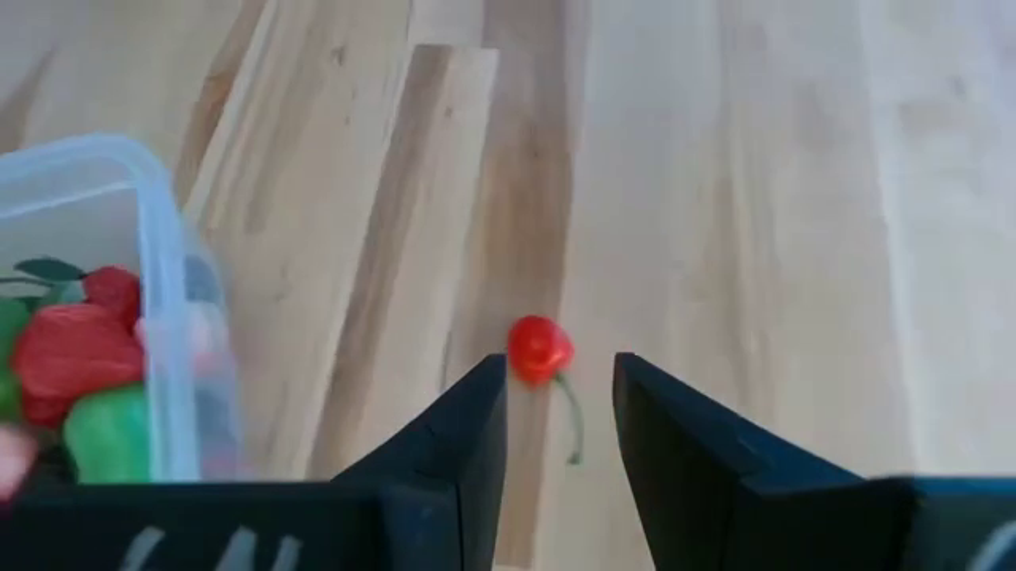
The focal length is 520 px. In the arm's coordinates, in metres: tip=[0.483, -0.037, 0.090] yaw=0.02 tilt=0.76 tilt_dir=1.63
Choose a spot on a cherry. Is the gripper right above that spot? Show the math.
Cherry: pixel (540, 348)
Where the gripper would land: (552, 431)
Offset right in the image ≈ -0.003 m
Offset up in the image ≈ 0.026 m
Image right, in the arm's axes = (cos(yaw), sin(yaw)) = (cos(0.02), sin(0.02)) = (1.000, 0.020)
Image up, in the arm's axes = (-sin(yaw), cos(yaw)) = (-0.020, 1.000)
Move = offset right × image right + offset up × image up = -0.003 × (1.000, 0.020) + 0.026 × (-0.020, 1.000) = (-0.004, 0.026) m
Goal = tip + move = (0.483, -0.037) + (-0.004, 0.026) = (0.479, -0.011) m
Length of the move = √((-0.004)² + 0.026²) = 0.026 m
Lined up (within 0.02 m)? 0.026 ≥ 0.02, so no
